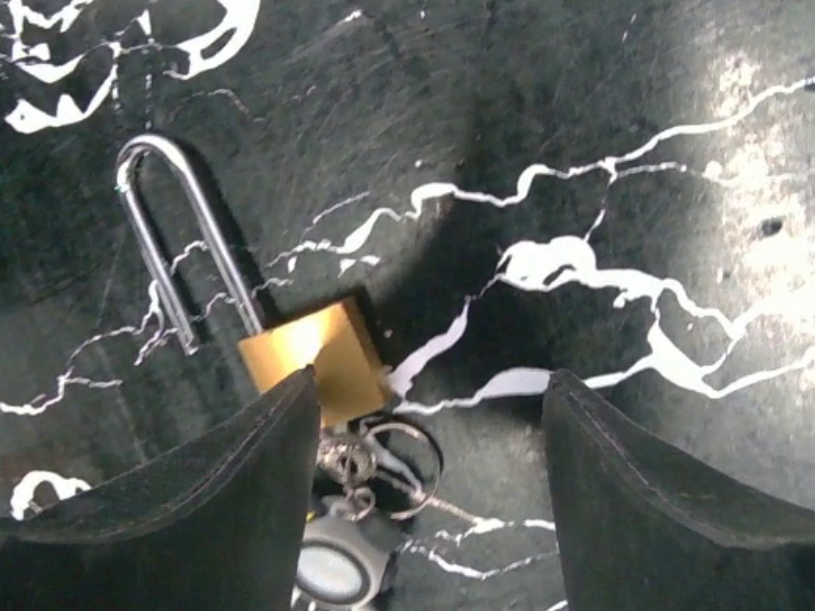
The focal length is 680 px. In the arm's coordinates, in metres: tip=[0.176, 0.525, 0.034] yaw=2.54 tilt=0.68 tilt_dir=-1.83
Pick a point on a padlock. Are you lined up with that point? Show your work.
Padlock: at (323, 341)
Going straight down, the gripper lands at: (441, 367)
Offset right in the picture ~ -0.026 m
Offset up in the picture ~ 0.008 m
Picture right, in the arm's axes = (cos(yaw), sin(yaw)) = (cos(2.54), sin(2.54)) = (-0.824, 0.566)
Picture up, in the arm's axes = (-sin(yaw), cos(yaw)) = (-0.566, -0.824)
Move = offset right * picture right + offset up * picture up = -0.026 * (-0.824, 0.566) + 0.008 * (-0.566, -0.824) = (0.017, -0.021) m
New position = tip + move = (0.176, 0.525) + (0.017, -0.021) = (0.193, 0.504) m
Distance to move = sqrt(0.017**2 + (-0.021)**2) = 0.027 m
Lined up (within 0.02 m)? 0.027 >= 0.02, so no
